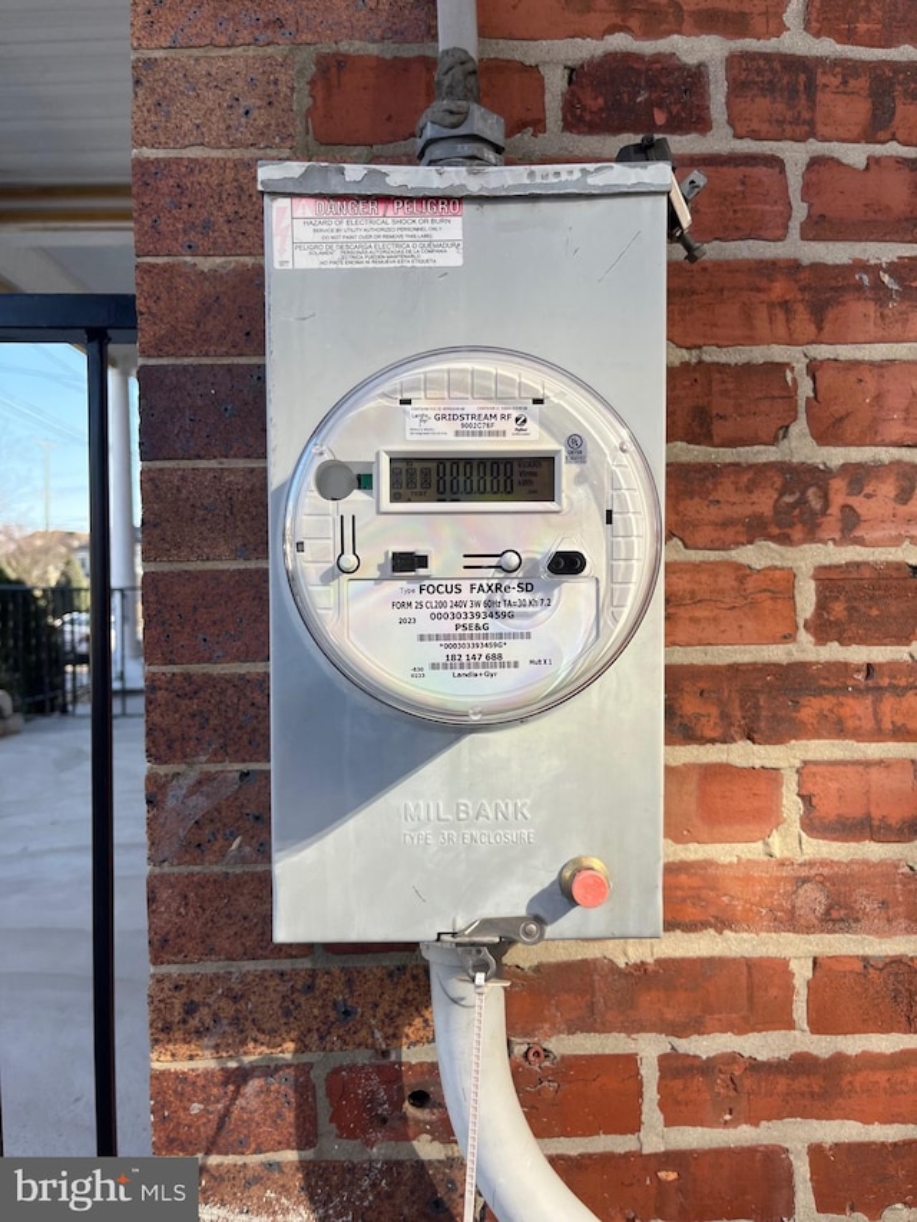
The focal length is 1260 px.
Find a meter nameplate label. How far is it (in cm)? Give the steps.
Location: (473, 632)
Edges: (347, 632), (596, 632)
Span in the image = 596 - 347 = 249 px
True span ≈ 11.7 cm
Distance = focal length * true span / span in the image = 1260 * 11.7 / 249 = 59.2 cm
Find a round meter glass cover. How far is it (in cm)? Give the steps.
Location: (473, 535)
Edges: (301, 615), (642, 454)
Span in the image = sqrt((642 - 301)^2 + (615 - 454)^2) = 377 px
True span ≈ 17.6 cm
Distance = focal length * true span / span in the image = 1260 * 17.6 / 377 = 58.8 cm
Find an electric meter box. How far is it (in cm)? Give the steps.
Location: (466, 547)
Edges: (466, 169), (466, 926)
Span in the image = 926 - 169 = 757 px
True span ≈ 36.3 cm
Distance = focal length * true span / span in the image = 1260 * 36.3 / 757 = 60.4 cm
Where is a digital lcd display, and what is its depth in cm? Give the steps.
Location: (472, 479)
Edges: (389, 479), (553, 479)
Span in the image = 553 - 389 = 164 px
True span ≈ 7.7 cm
Distance = focal length * true span / span in the image = 1260 * 7.7 / 164 = 59.2 cm
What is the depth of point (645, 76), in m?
0.705
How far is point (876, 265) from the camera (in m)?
0.715
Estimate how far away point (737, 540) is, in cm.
71.6
